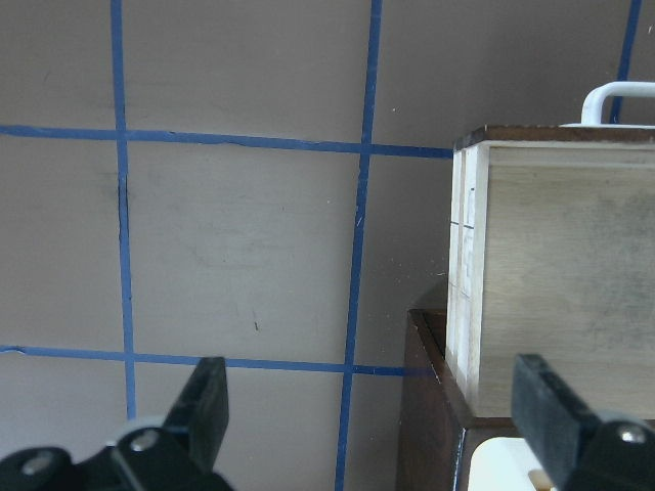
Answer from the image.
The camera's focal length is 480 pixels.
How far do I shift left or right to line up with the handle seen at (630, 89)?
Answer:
Right 18.7 cm
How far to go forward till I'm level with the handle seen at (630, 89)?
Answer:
19.8 cm
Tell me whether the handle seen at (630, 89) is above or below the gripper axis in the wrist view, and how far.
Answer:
Up 10.8 cm
